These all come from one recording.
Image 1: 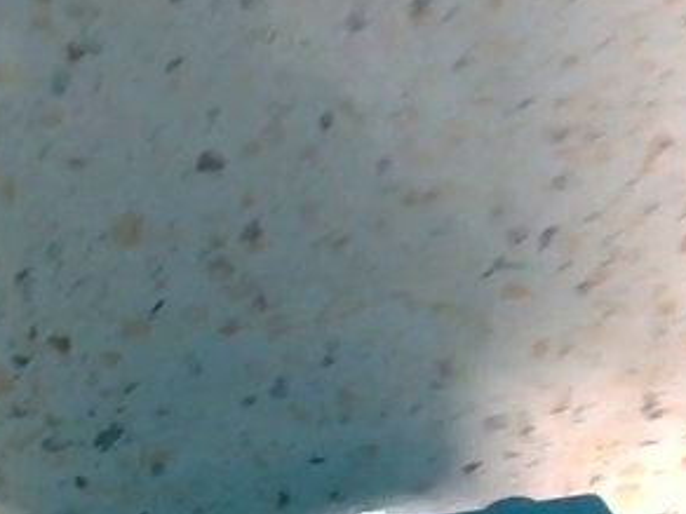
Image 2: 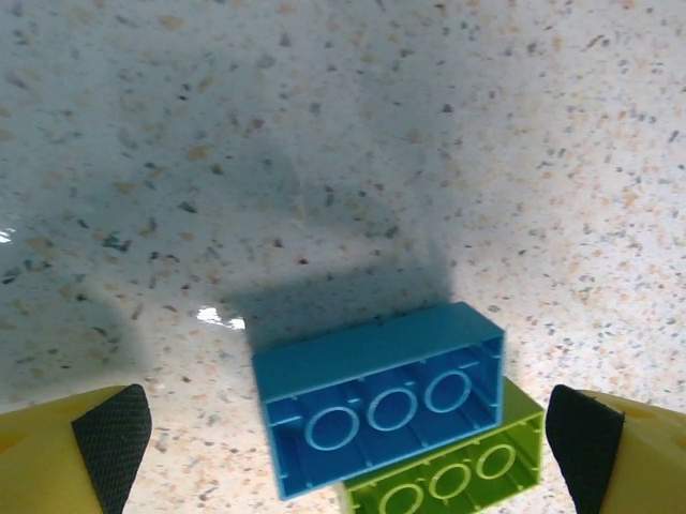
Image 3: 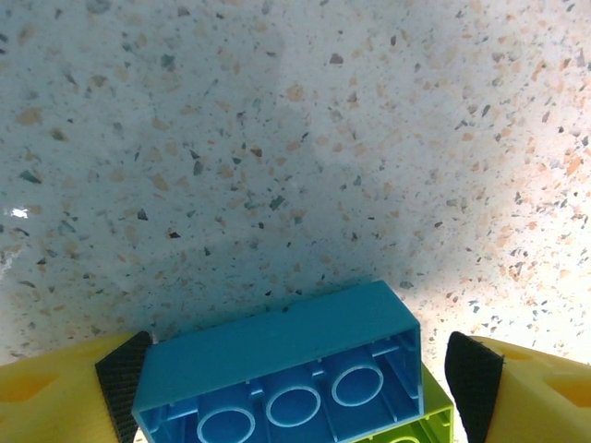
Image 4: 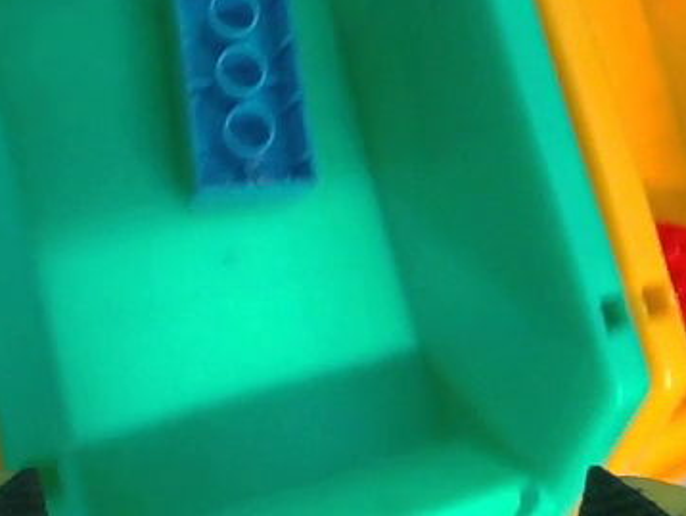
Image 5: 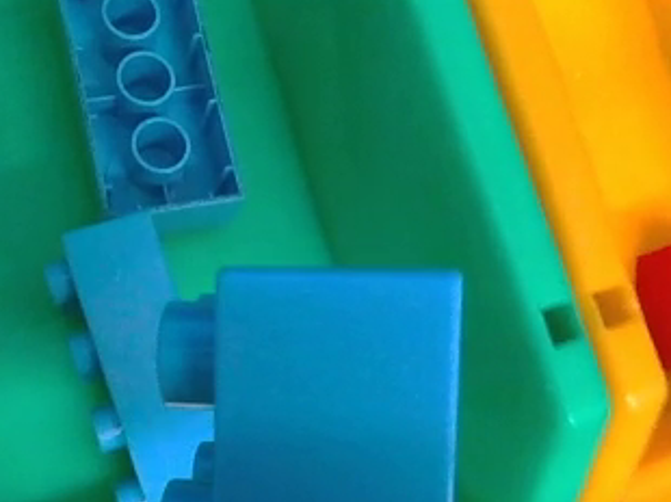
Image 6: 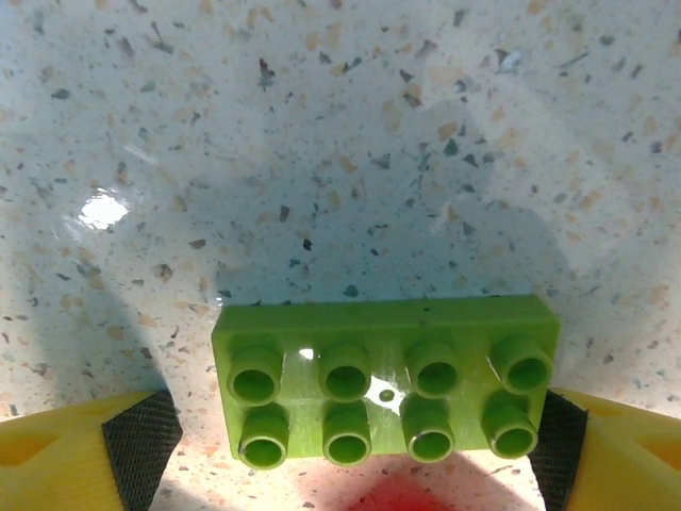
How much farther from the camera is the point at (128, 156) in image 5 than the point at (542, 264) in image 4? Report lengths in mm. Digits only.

31

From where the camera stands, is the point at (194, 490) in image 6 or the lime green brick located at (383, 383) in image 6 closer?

lime green brick located at (383, 383) in image 6

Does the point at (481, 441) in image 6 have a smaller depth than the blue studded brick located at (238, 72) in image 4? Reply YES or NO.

YES

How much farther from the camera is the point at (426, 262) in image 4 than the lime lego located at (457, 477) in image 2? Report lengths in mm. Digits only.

78

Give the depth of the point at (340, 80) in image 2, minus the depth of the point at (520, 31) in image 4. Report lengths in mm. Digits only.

-58

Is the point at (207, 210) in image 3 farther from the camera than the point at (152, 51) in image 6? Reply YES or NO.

YES

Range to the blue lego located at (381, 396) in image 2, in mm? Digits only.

101

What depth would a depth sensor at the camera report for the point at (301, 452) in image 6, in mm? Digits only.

86

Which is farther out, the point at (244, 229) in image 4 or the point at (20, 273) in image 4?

point at (244, 229) in image 4

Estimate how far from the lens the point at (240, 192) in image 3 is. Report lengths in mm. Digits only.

85

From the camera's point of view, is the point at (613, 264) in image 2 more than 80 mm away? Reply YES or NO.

YES

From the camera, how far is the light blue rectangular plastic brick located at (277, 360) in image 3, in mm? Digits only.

79

